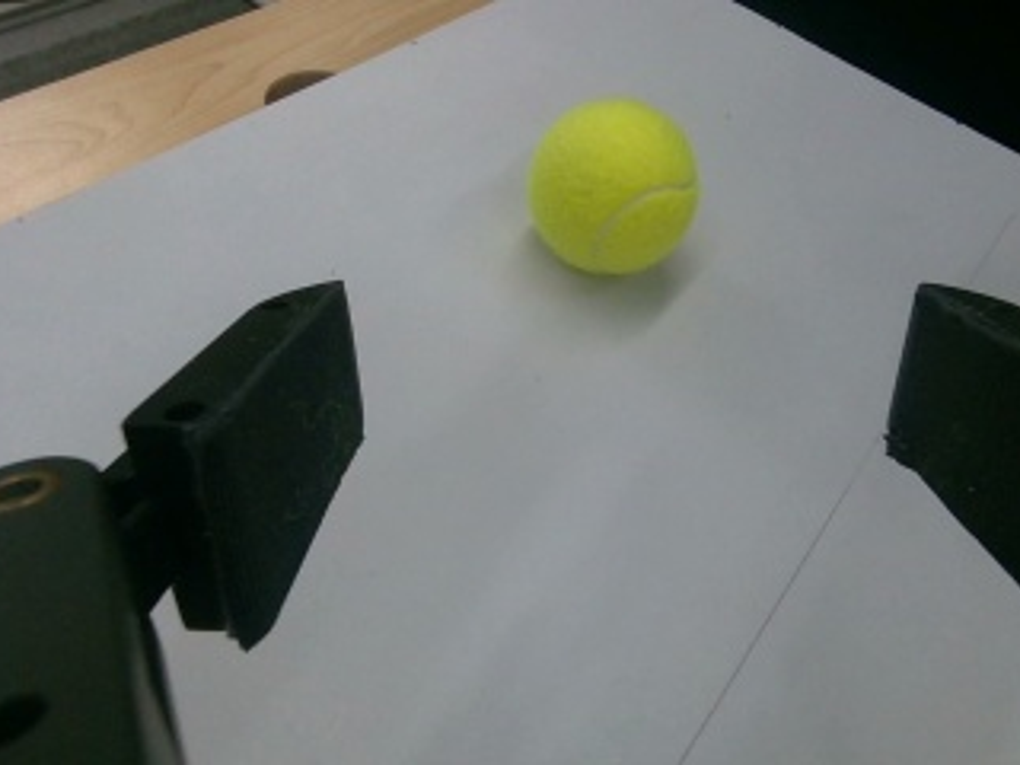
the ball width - 0.064 meters
